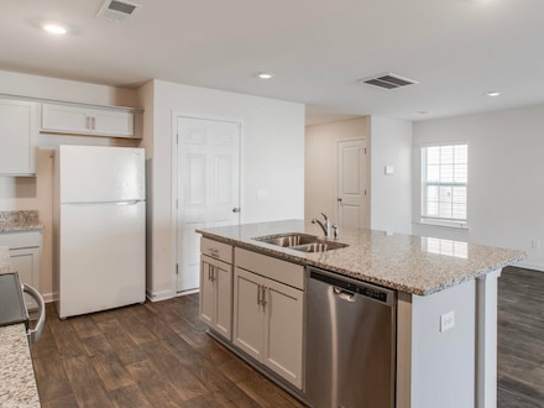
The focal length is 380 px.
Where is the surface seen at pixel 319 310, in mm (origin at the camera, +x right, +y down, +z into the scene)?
(269, 585, 2128)

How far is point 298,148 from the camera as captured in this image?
540 cm

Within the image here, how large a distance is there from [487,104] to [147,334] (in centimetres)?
513

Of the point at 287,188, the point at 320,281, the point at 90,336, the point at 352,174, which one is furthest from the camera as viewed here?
the point at 352,174

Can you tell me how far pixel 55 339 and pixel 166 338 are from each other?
0.91 m

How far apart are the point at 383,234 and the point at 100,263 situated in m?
2.77

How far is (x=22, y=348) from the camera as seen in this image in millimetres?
1113

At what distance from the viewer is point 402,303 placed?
1.67m

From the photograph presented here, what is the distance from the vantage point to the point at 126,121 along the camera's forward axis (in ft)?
14.6

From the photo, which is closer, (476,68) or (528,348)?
(528,348)

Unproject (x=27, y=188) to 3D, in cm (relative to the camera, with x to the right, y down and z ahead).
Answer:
(-254, -18, 425)

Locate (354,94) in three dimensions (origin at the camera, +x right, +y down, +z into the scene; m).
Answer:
(1.05, -1.39, 4.69)

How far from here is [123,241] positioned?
4089mm

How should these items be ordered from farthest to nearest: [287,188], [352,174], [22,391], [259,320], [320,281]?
[352,174], [287,188], [259,320], [320,281], [22,391]

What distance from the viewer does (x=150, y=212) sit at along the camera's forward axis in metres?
4.38

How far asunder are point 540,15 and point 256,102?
131 inches

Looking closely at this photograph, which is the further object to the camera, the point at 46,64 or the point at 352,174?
the point at 352,174

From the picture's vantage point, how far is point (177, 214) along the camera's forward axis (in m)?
4.44

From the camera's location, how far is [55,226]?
164 inches

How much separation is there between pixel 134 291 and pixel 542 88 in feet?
16.7

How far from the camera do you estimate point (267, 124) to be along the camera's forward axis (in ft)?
16.7

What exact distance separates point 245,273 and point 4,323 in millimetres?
1630

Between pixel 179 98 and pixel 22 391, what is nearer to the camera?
pixel 22 391
